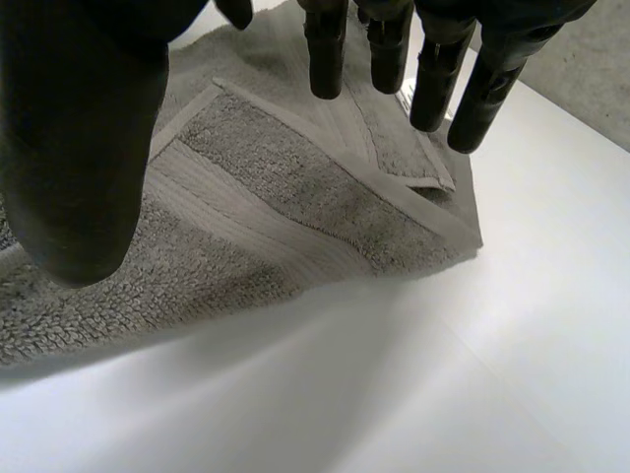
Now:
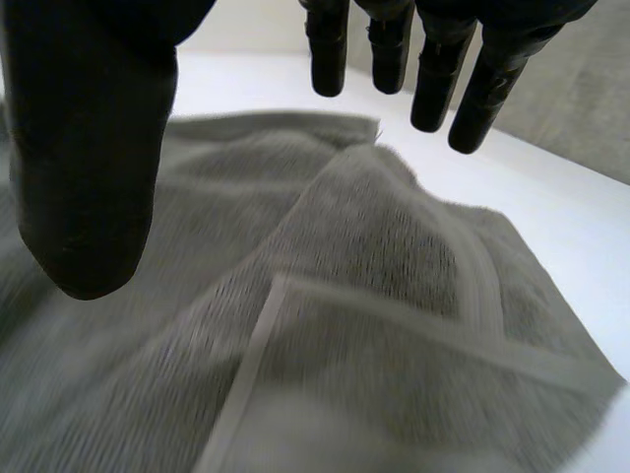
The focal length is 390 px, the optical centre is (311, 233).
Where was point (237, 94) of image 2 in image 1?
out of view
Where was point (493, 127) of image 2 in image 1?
hidden
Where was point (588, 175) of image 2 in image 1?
[524, 92]
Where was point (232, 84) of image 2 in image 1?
out of view
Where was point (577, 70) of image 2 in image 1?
out of view
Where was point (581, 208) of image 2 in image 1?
[504, 114]
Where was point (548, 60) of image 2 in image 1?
out of view
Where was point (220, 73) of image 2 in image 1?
out of view
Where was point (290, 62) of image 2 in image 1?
out of view
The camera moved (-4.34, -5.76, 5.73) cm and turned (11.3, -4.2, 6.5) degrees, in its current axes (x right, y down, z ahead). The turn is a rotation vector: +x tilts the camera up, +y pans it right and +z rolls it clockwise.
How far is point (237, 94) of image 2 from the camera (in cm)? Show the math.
Match in image 1: out of view, so can't triangulate
Depth by eye: about 62.1 cm
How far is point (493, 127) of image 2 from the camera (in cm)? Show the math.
Match in image 1: hidden, so can't triangulate
Depth by eye: about 68.0 cm
